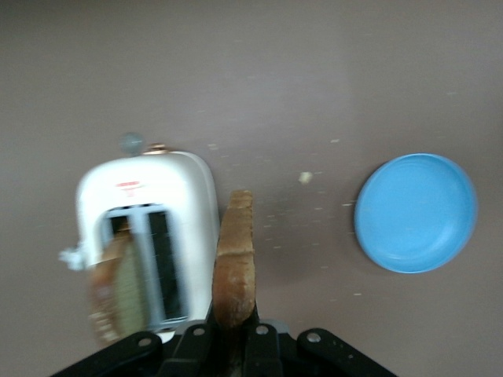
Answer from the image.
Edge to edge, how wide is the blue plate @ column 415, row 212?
Maybe 206 millimetres.
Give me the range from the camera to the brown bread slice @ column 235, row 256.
Somewhere near 132 millimetres.
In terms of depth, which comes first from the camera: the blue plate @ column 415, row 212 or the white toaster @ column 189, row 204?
The white toaster is closer.
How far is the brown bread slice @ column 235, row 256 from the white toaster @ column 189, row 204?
roughly 211 millimetres
